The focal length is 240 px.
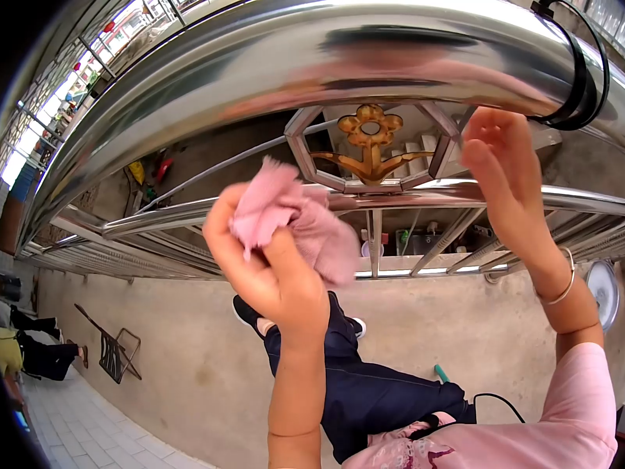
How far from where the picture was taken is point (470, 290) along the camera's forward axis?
0.808m

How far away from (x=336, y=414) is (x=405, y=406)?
0.432 feet

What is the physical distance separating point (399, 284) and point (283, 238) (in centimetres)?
84.7

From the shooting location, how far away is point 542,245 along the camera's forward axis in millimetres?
126

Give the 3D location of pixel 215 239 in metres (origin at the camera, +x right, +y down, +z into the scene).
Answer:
(-0.059, 0.002, 0.137)

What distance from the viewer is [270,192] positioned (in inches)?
5.08

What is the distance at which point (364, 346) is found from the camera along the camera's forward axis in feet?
2.770

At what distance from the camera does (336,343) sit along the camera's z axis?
44.6 centimetres

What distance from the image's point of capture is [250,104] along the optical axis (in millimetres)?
101

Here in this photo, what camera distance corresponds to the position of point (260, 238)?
137 mm

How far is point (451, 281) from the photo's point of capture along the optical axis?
84.1cm

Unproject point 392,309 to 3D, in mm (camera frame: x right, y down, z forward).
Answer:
(311, 296, 885)

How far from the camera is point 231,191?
0.133 m

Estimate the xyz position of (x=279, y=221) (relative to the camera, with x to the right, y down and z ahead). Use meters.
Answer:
(-0.019, -0.008, 0.136)
